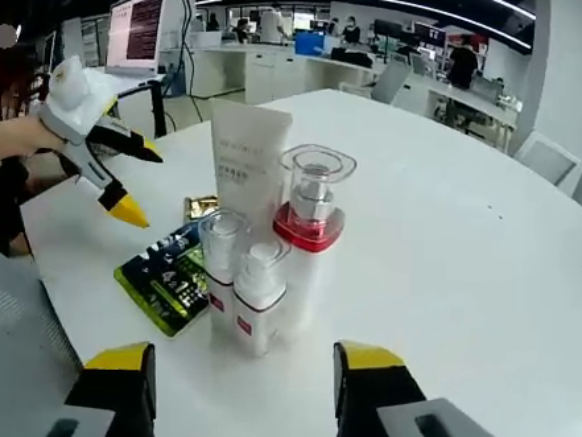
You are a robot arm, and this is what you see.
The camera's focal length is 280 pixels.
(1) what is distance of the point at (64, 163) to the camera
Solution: Approximately 0.229 meters.
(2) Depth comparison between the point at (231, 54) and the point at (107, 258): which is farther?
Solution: The point at (231, 54).
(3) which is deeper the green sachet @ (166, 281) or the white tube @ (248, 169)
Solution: The green sachet.
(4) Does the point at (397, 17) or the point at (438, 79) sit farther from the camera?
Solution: The point at (397, 17).
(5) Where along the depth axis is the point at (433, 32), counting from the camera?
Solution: Approximately 3.457 meters.
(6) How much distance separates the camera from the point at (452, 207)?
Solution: Approximately 0.446 meters.
